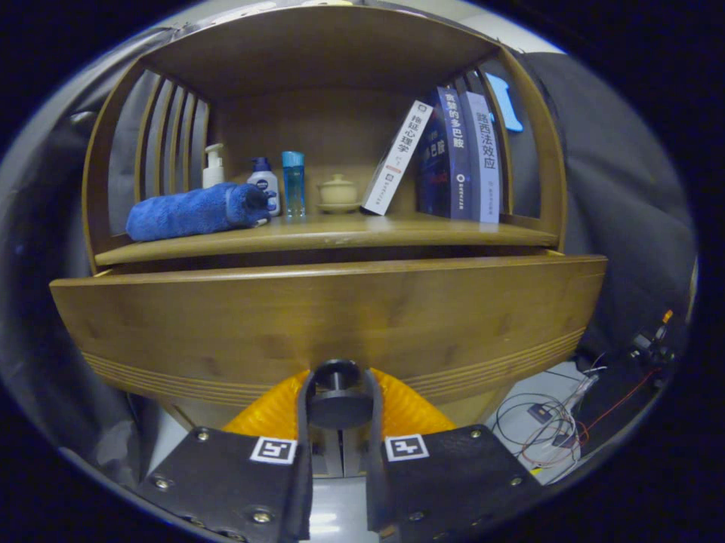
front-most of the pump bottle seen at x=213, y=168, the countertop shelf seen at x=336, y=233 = countertop shelf
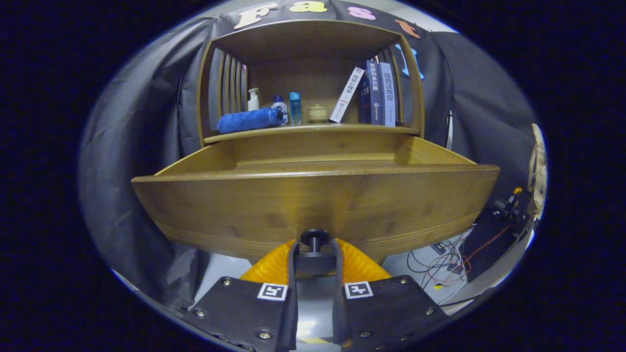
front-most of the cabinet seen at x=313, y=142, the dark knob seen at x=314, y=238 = dark knob
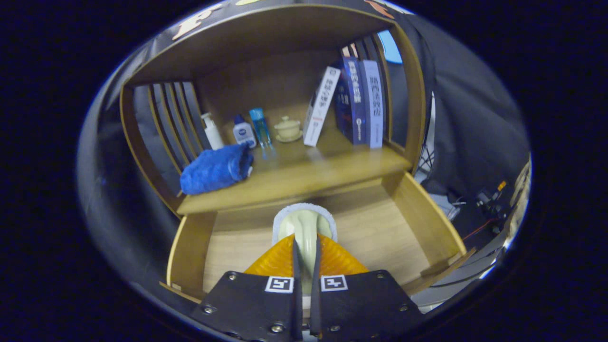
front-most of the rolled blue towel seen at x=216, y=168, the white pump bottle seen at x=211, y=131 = rolled blue towel
